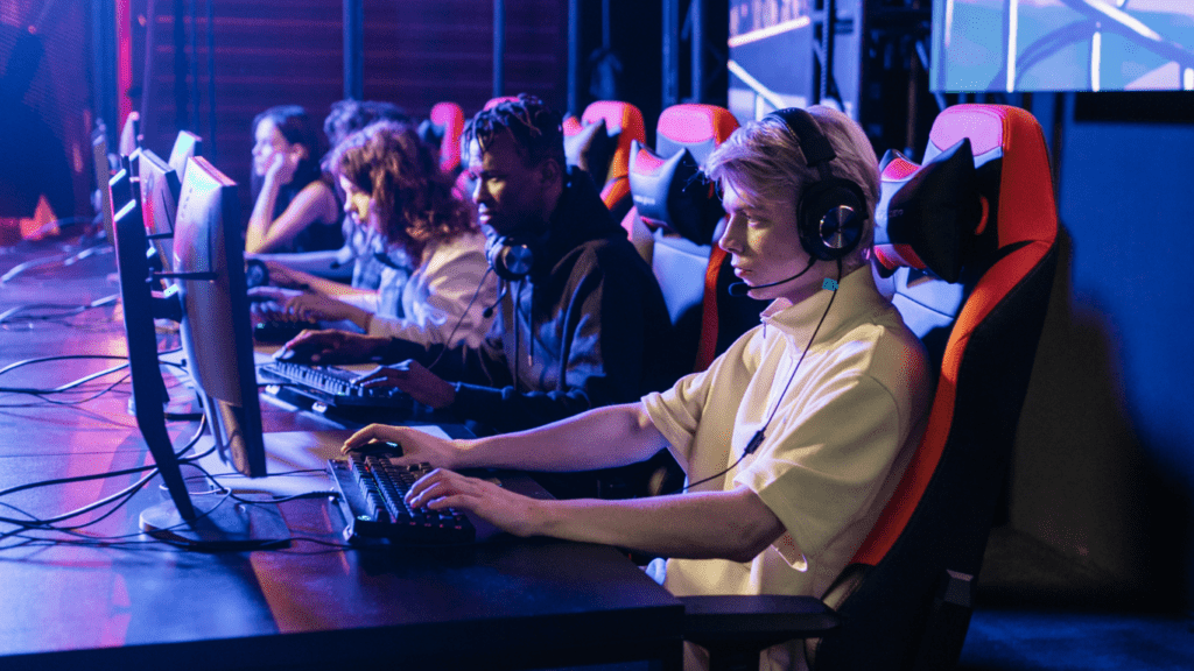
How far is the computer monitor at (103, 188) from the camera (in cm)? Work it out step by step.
Opposite edges: (96, 121), (113, 239)
Physical span ≈ 29.0 cm
Span in the image = √((113 - 96)² + (239 - 121)²) = 119 px
Focal length ≈ 1080 px
Distance from the camera = focal length · physical span / span in the image = 1080 · 29.0 / 119 = 263.2 cm
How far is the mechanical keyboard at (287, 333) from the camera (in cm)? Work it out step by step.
Opposite edges: (254, 328), (320, 328)
Physical span ≈ 14.4 cm
Span in the image = 320 - 254 = 66 px
Distance from the camera = focal length · physical span / span in the image = 1080 · 14.4 / 66 = 235.6 cm
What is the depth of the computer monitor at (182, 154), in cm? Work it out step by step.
Opposite edges: (197, 135), (179, 182)
Physical span ≈ 9.2 cm
Span in the image = √((197 - 179)² + (182 - 135)²) = 50 px
Distance from the camera = focal length · physical span / span in the image = 1080 · 9.2 / 50 = 198.7 cm
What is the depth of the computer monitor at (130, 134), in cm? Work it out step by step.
Opposite edges: (136, 111), (125, 156)
Physical span ≈ 10.2 cm
Span in the image = √((136 - 125)² + (156 - 111)²) = 46 px
Distance from the camera = focal length · physical span / span in the image = 1080 · 10.2 / 46 = 239.5 cm
